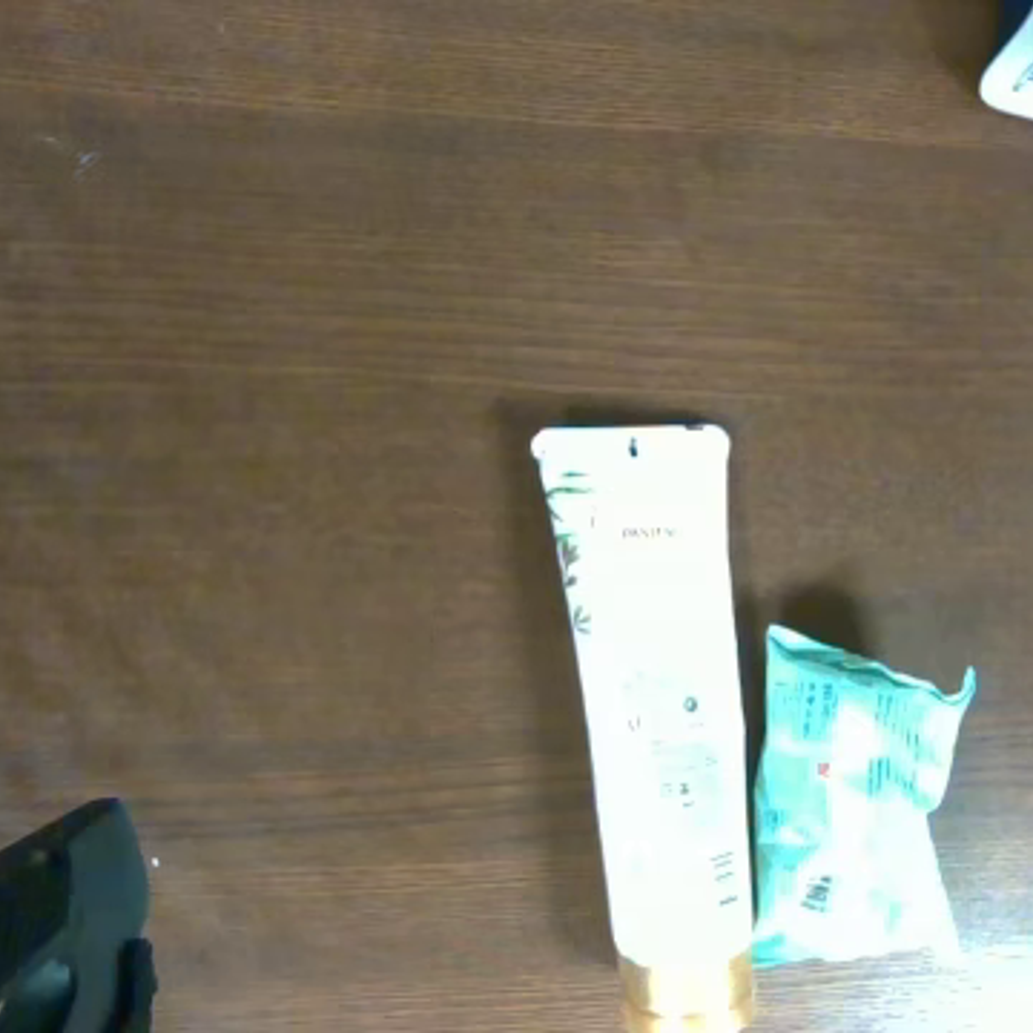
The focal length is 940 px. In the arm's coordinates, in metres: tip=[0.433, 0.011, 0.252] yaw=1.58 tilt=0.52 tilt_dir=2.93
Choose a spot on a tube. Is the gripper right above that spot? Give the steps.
Tube: at (635, 477)
Where the gripper would land: (527, 641)
Offset right in the image ≈ 0.038 m
Offset up in the image ≈ 0.061 m
Image right, in the arm's axes = (cos(yaw), sin(yaw)) = (cos(1.58), sin(1.58)) = (-0.009, 1.000)
Image up, in the arm's axes = (-sin(yaw), cos(yaw)) = (-1.000, -0.009)
Move = offset right × image right + offset up × image up = 0.038 × (-0.009, 1.000) + 0.061 × (-1.000, -0.009) = (-0.061, 0.037) m
Target = tip + move = (0.433, 0.011) + (-0.061, 0.037) = (0.372, 0.048) m
Length of the move = √((-0.061)² + 0.037²) = 0.071 m
Lined up (within 0.02 m)? 0.071 ≥ 0.02, so no
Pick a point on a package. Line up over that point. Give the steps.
Package: at (859, 718)
Where the gripper would land: (527, 641)
Offset right in the image ≈ 0.115 m
Offset up in the image ≈ -0.025 m
Image right, in the arm's axes = (cos(yaw), sin(yaw)) = (cos(1.58), sin(1.58)) = (-0.009, 1.000)
Image up, in the arm's axes = (-sin(yaw), cos(yaw)) = (-1.000, -0.009)
Move = offset right × image right + offset up × image up = 0.115 × (-0.009, 1.000) + (-0.025) × (-1.000, -0.009) = (0.024, 0.115) m
Target = tip + move = (0.433, 0.011) + (0.024, 0.115) = (0.457, 0.126) m
Length of the move = √(0.024² + 0.115²) = 0.117 m
Lined up before the move (within 0.02 m)? 0.117 ≥ 0.02, so no
